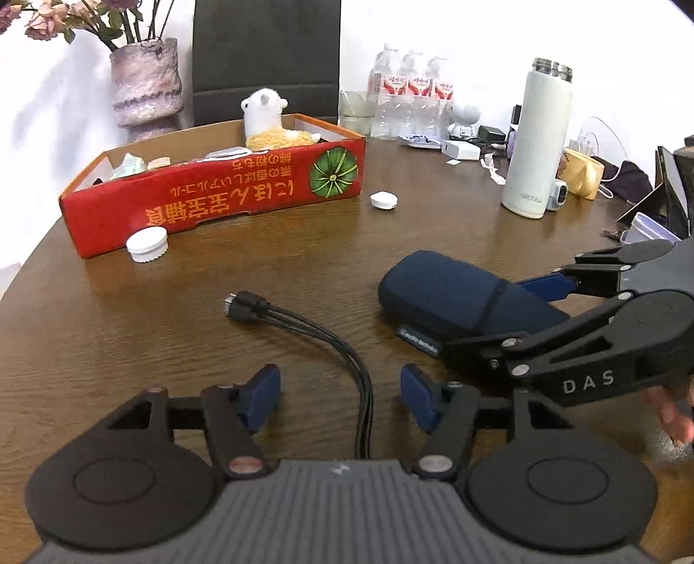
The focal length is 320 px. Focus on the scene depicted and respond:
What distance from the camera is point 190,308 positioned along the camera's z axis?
20.8cm

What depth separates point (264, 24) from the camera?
383mm

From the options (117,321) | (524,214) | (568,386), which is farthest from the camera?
(524,214)

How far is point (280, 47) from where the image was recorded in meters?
0.414

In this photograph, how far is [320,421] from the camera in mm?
151

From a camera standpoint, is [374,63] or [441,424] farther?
[374,63]

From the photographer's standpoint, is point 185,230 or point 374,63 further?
point 374,63

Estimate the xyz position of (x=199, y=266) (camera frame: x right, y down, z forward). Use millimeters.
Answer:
(-118, -20, 247)

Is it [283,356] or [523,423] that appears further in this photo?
[283,356]

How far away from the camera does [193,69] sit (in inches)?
15.34

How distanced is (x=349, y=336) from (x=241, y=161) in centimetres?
19.3

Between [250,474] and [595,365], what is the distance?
0.109 meters

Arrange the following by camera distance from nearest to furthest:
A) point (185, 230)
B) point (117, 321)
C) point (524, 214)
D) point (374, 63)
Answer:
point (117, 321) < point (185, 230) < point (524, 214) < point (374, 63)

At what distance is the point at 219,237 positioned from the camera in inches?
11.15

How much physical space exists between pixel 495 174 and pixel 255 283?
0.466 metres

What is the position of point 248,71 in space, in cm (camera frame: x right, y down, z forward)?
(-15.7, -36.1, 42.6)

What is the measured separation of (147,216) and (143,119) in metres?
0.281

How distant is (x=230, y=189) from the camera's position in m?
0.287

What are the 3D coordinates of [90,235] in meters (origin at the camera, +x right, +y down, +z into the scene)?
(-0.244, -0.054, 0.238)

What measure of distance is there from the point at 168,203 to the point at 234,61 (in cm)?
32.4

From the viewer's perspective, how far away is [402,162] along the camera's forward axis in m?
0.502

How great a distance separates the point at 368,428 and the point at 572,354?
0.099m

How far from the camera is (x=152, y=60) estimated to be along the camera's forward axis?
1.134ft
